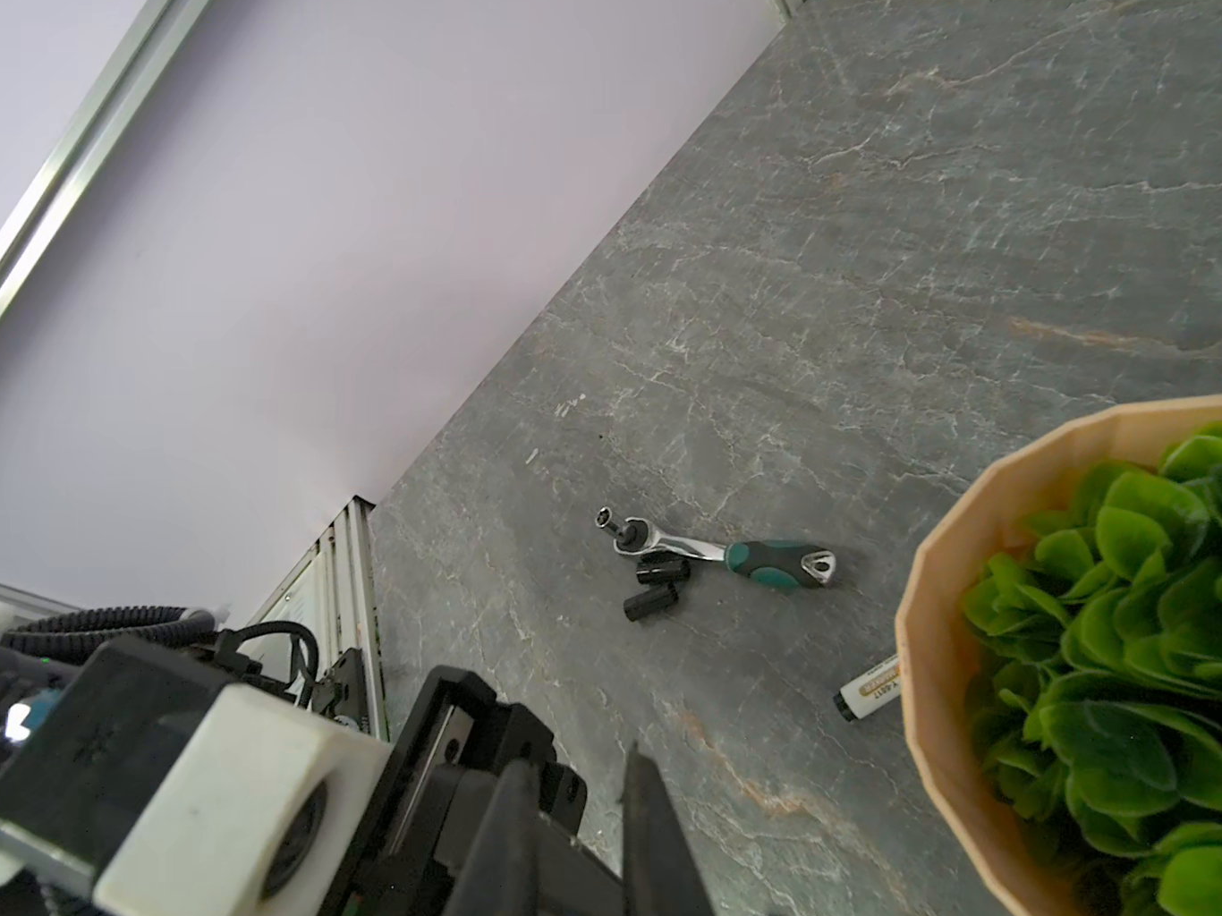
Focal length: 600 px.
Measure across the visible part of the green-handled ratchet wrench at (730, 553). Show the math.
True size: about 14.6 cm
Endpoints: (607, 532), (834, 572)
Apparent size = sqrt((834 - 607)^2 + (572 - 532)^2) = 230 px
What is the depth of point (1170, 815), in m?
0.137
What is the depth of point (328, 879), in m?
0.108
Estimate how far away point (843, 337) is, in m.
0.387
